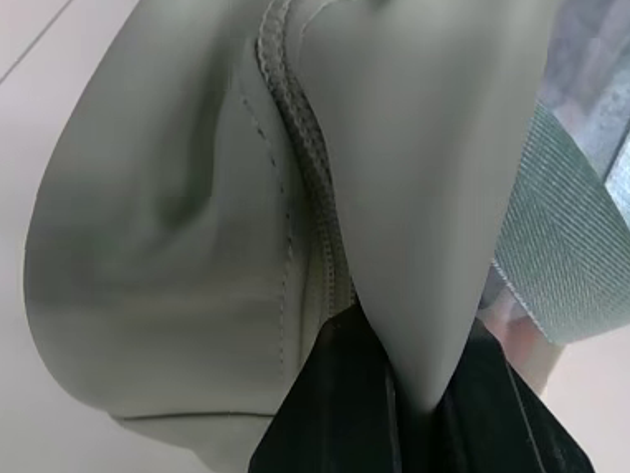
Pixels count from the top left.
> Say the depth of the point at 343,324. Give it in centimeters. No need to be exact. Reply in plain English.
The range from the camera to the point at 343,324 is 8 cm.
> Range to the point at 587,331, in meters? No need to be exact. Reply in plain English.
From the lens, the point at 587,331 is about 0.11 m away.
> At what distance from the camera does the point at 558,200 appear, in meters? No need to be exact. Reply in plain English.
Looking through the camera, the point at 558,200 is about 0.09 m away.
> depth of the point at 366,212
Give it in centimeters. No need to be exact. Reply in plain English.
Looking through the camera, the point at 366,212 is about 7 cm away.
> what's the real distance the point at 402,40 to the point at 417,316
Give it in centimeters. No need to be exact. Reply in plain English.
The point at 417,316 lies at a distance from the point at 402,40 of about 3 cm.
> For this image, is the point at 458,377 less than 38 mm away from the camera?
no
